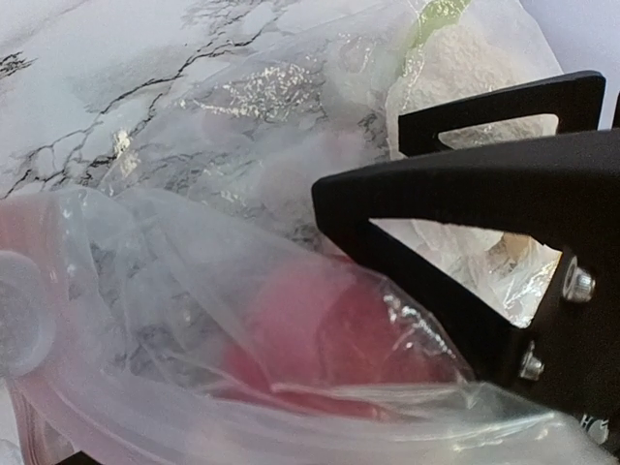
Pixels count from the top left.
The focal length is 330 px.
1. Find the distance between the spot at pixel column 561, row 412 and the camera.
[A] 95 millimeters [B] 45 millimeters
B
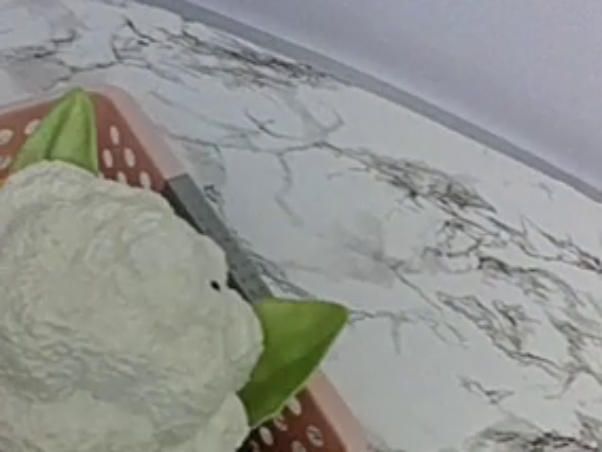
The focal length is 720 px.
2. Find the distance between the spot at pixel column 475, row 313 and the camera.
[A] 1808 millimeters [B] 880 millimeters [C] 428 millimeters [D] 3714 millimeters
C
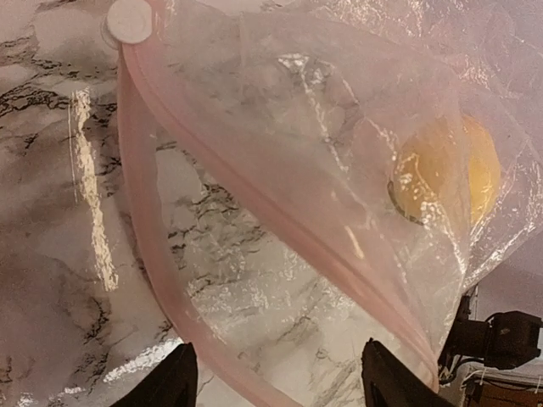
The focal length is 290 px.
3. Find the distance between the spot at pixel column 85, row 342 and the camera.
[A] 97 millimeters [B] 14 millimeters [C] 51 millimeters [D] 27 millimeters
A
